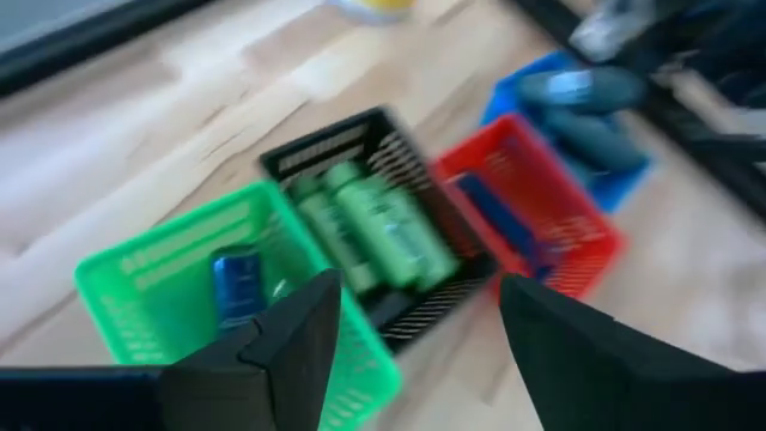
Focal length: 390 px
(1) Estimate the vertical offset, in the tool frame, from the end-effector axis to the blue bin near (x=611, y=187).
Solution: down by 0.048 m
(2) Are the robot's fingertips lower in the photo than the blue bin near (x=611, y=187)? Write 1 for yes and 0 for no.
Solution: 1
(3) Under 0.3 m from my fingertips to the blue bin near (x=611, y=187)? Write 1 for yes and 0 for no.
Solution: 0
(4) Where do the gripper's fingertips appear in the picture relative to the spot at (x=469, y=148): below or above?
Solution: below
